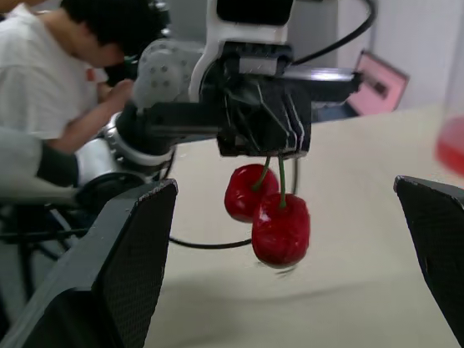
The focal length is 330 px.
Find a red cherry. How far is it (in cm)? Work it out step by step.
Location: (280, 229)
Endpoints: (281, 208), (281, 267)
Size in pixels = 267 - 208 = 59 px
Real size ~ 2.1 cm
Distance = focal length * real size / size in pixels = 330 * 2.1 / 59 = 11.7 cm
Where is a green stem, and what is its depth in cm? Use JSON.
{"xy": [256, 185], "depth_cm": 13.5}
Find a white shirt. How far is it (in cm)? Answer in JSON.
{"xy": [42, 89], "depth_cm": 82.0}
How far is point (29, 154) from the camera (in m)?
0.291
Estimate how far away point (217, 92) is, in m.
0.161
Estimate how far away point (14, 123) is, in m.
0.814
